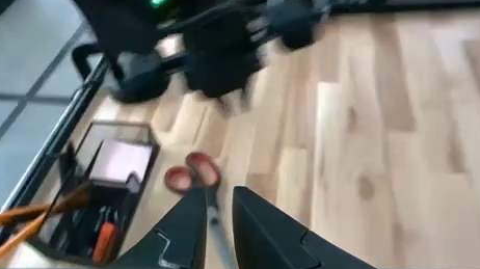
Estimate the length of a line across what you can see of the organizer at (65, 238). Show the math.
Real size ≈ 21.2 cm
Edges: (70, 261), (120, 123)
Apparent size = √((120 − 70)² + (261 − 123)²) = 147 px
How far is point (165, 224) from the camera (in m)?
0.076
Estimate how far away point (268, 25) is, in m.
0.279
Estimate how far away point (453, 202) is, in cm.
39.4
